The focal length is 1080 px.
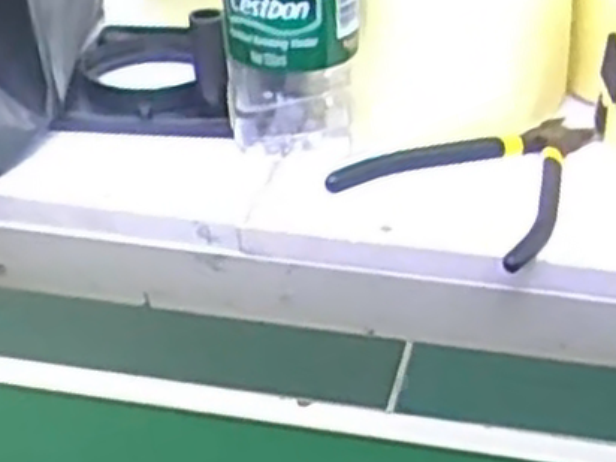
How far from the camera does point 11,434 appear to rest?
1.60m

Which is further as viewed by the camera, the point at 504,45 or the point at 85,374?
the point at 85,374

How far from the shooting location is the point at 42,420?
1.59 meters

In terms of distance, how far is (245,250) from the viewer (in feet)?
1.71

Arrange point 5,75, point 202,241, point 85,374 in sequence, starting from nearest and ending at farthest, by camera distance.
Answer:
point 202,241 < point 5,75 < point 85,374

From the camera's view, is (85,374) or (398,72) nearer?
(398,72)

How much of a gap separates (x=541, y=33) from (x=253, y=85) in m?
0.16

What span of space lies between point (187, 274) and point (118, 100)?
137mm

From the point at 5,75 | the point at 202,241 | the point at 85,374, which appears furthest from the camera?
the point at 85,374

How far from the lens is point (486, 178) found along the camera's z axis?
21.59 inches

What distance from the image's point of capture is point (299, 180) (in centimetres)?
54.5

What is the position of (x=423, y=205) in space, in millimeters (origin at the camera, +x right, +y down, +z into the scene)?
(57, -13, 532)

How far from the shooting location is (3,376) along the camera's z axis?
4.192 ft

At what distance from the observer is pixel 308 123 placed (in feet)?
1.81

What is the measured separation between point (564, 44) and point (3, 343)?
2.859 feet

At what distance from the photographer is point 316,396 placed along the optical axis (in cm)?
118.5

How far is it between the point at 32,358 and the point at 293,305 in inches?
31.66

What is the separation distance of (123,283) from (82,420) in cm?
109.6

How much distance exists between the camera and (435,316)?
20.57 inches

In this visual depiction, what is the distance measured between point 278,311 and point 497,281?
117 millimetres

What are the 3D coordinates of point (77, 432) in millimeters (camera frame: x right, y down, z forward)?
(-332, 292, 1587)

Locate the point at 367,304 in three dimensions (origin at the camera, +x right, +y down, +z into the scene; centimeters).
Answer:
(2.9, 3.6, 52.6)
